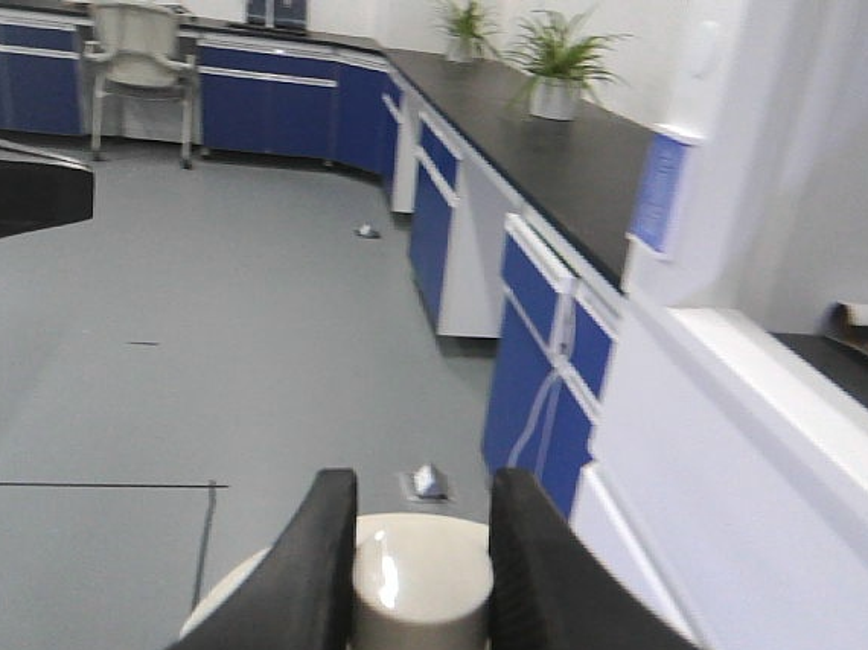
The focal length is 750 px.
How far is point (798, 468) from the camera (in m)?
0.506
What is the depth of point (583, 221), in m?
1.302
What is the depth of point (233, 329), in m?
2.410
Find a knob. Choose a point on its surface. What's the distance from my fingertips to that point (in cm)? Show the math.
Where the fingertips would meet: at (429, 531), depth: about 12.0 cm
Knob: at (421, 602), depth: about 10.3 cm
Forward = object depth - fingertip depth = 10.3 - 12.0 = -1.7 cm
Right of the fingertips: about -0.1 cm
Down from the fingertips: about 0.5 cm
Straight-line distance = sqrt(forward^2 + right^2 + down^2) = sqrt((-1.7)^2 + (-0.1)^2 + 0.5^2) = 1.8 cm
